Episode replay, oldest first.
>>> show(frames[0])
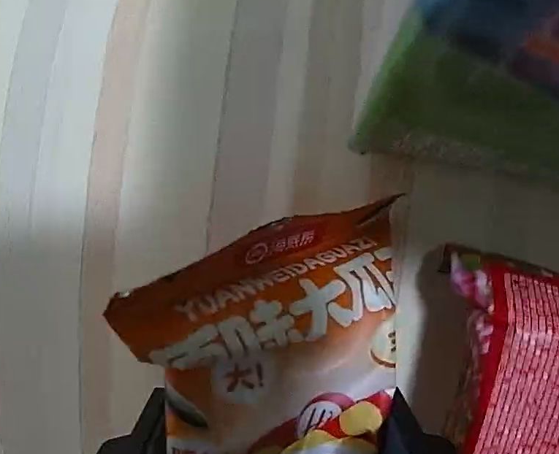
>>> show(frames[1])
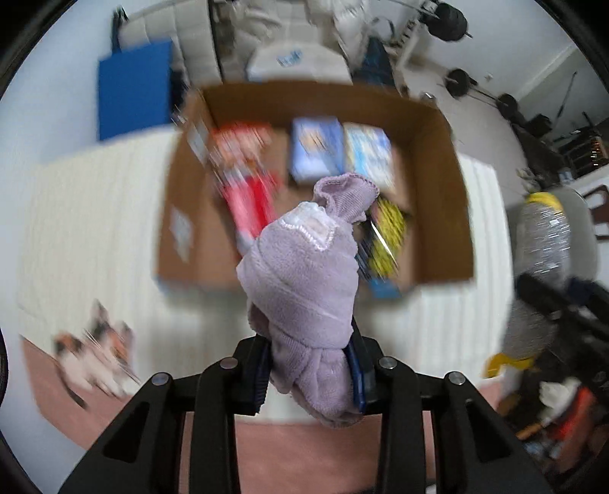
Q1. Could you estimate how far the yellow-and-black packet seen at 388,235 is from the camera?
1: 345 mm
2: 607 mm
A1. 1

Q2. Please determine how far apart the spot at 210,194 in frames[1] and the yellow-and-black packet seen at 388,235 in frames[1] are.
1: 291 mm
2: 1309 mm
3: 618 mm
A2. 1

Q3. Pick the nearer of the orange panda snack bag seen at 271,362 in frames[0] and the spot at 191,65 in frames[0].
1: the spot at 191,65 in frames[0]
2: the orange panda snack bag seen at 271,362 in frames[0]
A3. 2

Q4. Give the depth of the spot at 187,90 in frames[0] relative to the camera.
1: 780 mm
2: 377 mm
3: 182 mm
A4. 3

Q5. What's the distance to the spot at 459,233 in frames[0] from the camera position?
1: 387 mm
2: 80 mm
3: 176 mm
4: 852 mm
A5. 3

